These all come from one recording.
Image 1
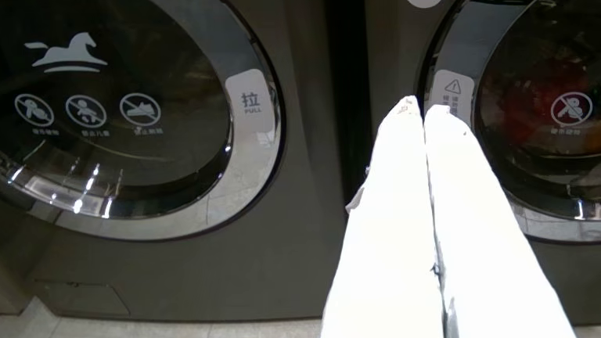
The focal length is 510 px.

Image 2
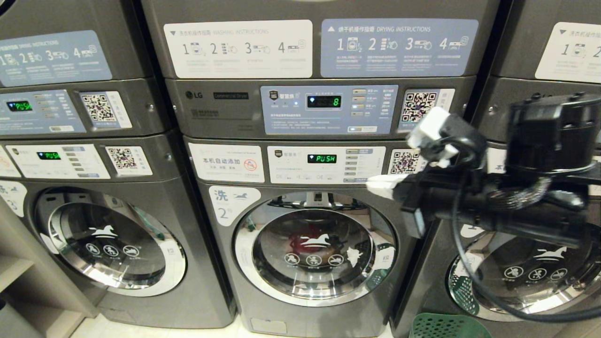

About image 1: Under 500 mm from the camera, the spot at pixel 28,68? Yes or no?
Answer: No.
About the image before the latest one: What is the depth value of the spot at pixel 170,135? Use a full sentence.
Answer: The photo places the spot at pixel 170,135 at a depth of 795 mm.
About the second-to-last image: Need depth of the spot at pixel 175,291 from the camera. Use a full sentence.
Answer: Relative to the camera, the spot at pixel 175,291 sits at a depth of 1084 mm.
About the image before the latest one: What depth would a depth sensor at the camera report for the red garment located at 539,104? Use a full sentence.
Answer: Relative to the camera, the red garment located at 539,104 sits at a depth of 656 mm.
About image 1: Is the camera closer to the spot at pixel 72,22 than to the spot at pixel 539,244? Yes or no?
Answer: Yes.
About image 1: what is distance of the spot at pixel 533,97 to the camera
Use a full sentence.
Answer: The estimated depth of the spot at pixel 533,97 from the camera is 650 mm.
